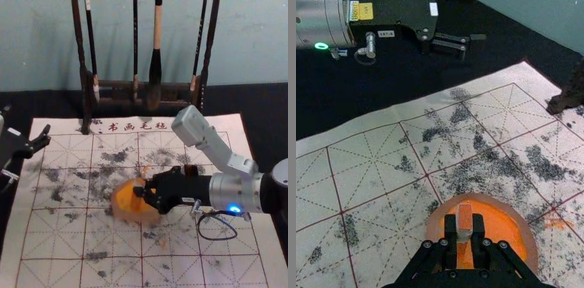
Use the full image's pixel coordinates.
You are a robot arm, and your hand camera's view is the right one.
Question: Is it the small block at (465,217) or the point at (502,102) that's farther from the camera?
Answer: the point at (502,102)

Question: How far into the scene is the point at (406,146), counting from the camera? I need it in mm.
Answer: 310 mm

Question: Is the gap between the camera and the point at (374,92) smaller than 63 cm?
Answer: yes

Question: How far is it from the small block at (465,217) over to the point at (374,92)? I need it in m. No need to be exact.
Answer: 0.30 m

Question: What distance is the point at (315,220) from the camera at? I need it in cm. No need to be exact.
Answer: 25 cm

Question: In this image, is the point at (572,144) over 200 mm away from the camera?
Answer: yes

